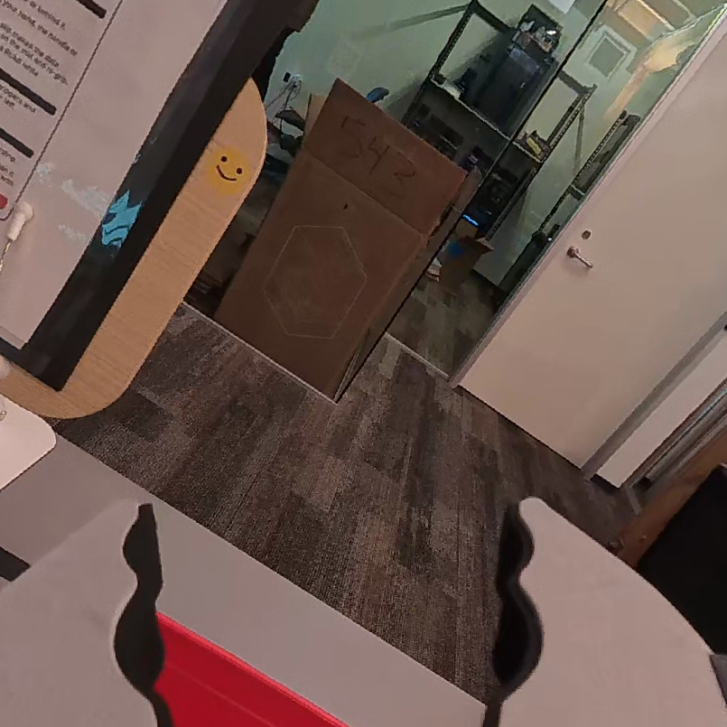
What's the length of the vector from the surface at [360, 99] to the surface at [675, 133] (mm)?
~1852 millimeters
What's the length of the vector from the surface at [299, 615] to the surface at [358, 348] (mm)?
~2326 millimeters
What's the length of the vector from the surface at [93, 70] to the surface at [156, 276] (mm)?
~110 millimeters
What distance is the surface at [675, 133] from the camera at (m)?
~3.823 meters
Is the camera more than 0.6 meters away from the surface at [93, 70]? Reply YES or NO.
NO
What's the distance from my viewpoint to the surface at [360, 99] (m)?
~2.696 meters
